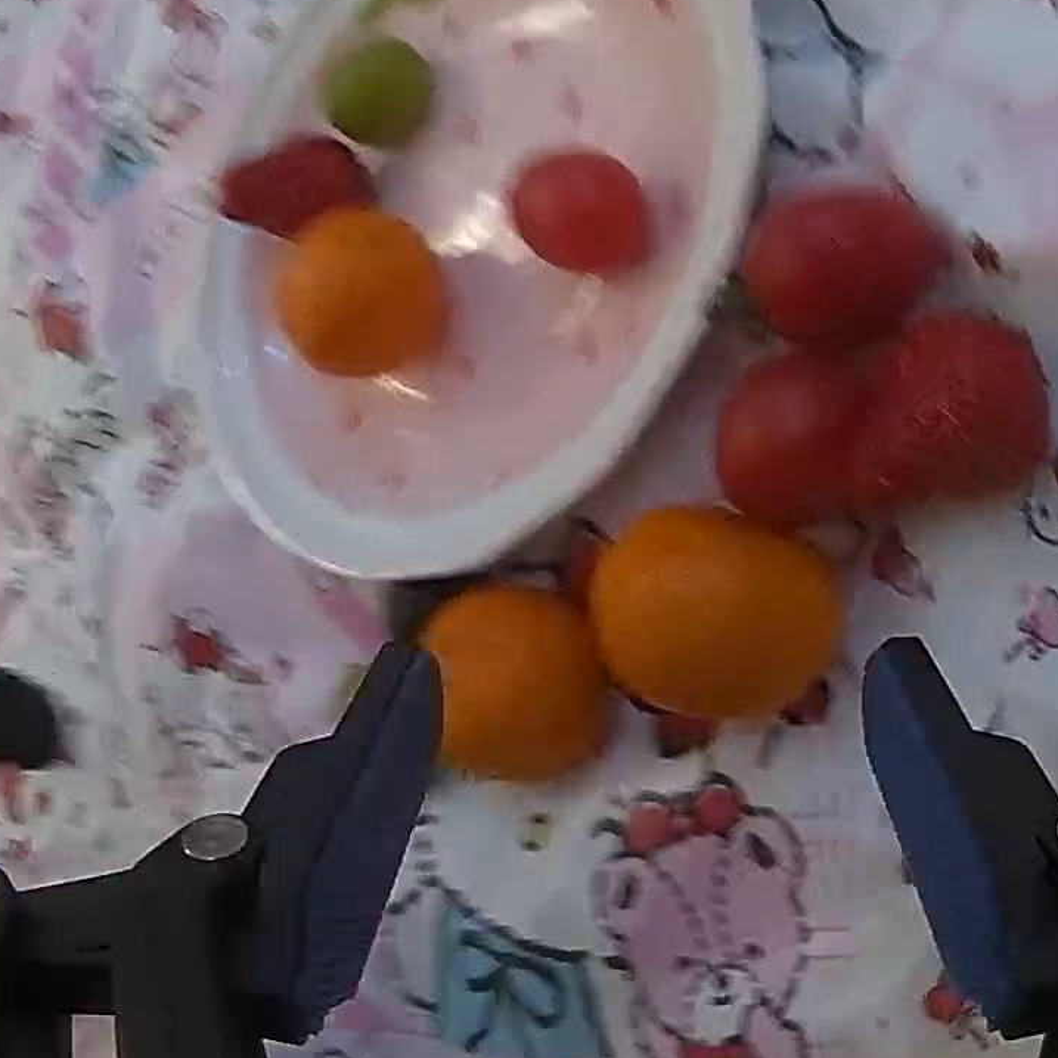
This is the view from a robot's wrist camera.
### Once the picture is rotated 180 degrees, which would have the smaller top-origin y pixel value, the green fruit @ (374, 89) or the strawberry @ (955, 422)?
(A) the strawberry (B) the green fruit
A

### Which side edge of the image is the strawberry @ (955, 422) close to, left or right?
(A) right (B) left
A

### Suppose a toss meant for the cherry tomato @ (579, 208) hit the strawberry @ (955, 422) instead. Did it go wide to the right or left of the target, as seen by the camera?
(A) right (B) left
A

### If the camera image is displayed rotated a half-turn, which side, right or left, would the green fruit @ (374, 89) be on relative to the cherry tomato @ (579, 208)?
(A) left (B) right
B

